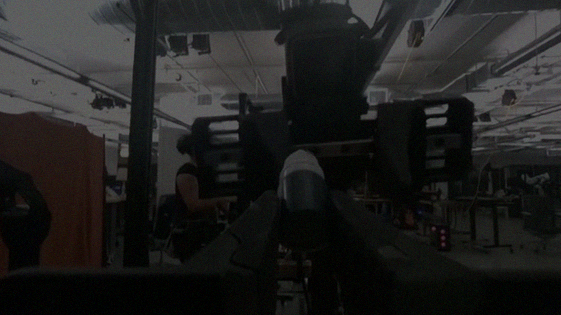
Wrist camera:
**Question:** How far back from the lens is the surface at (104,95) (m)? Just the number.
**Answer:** 5.01

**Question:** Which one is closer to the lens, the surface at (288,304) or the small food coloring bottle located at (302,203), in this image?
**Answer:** small food coloring bottle located at (302,203)

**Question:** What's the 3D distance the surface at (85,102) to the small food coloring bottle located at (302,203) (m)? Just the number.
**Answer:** 5.95

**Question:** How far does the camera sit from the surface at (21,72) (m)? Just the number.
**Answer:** 4.19

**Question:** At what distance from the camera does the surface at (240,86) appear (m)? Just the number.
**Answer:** 5.42

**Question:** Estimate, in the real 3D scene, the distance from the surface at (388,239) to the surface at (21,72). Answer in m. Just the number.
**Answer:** 5.60

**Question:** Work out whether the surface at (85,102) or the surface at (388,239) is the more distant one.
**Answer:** surface at (85,102)

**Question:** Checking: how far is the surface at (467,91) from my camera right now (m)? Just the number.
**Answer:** 5.16

